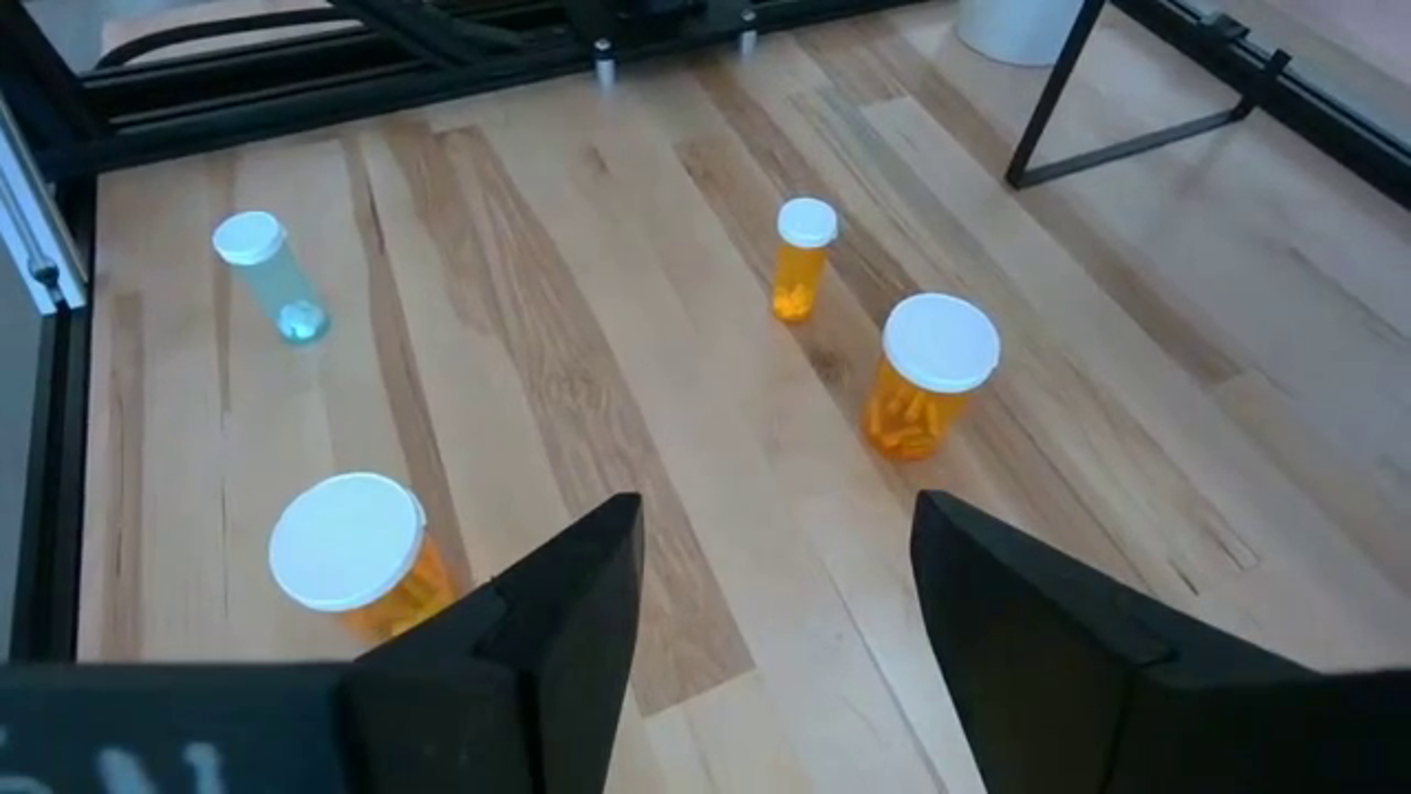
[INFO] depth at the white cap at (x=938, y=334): 28.2cm
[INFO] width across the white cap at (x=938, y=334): 4.5cm
